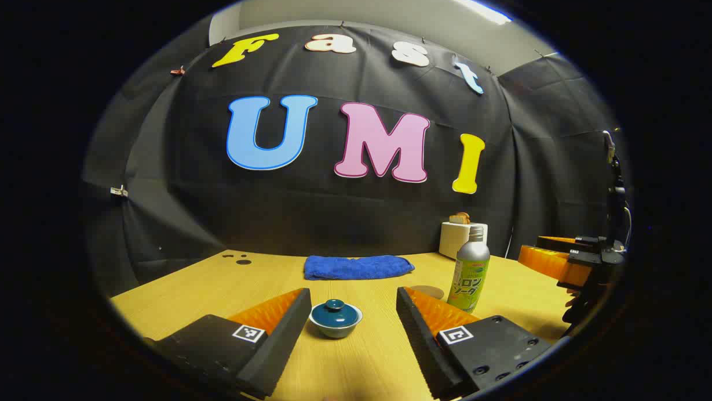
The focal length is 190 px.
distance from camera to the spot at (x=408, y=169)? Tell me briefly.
The depth of the spot at (x=408, y=169) is 65.5 centimetres.
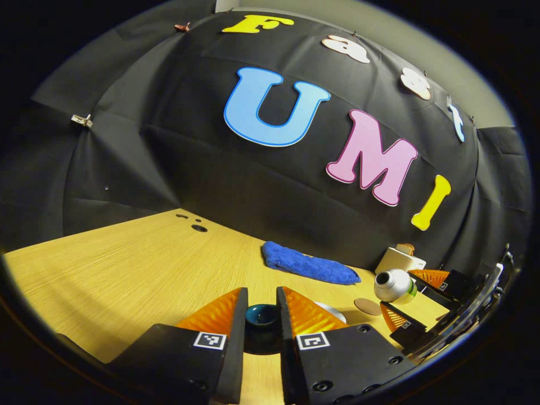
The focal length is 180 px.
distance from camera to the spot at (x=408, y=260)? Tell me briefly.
The depth of the spot at (x=408, y=260) is 51.8 centimetres.
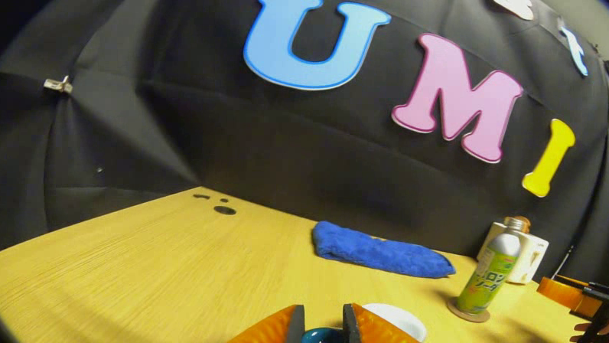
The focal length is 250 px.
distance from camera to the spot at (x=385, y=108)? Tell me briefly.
The depth of the spot at (x=385, y=108) is 55.0 centimetres.
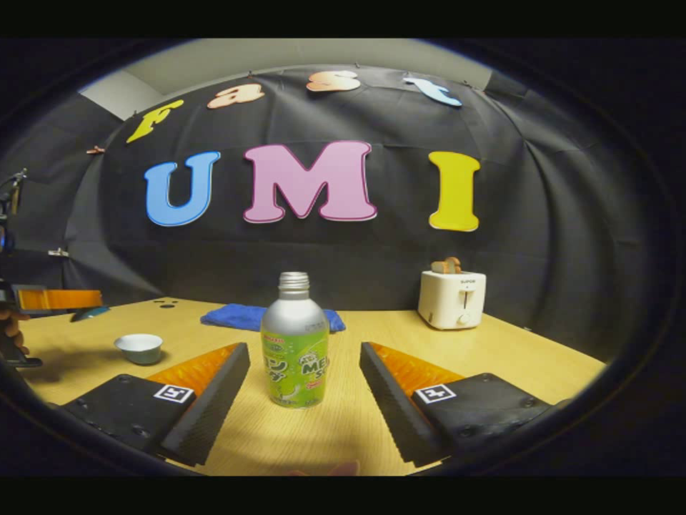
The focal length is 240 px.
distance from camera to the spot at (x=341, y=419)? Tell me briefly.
The depth of the spot at (x=341, y=419) is 18.6 centimetres.
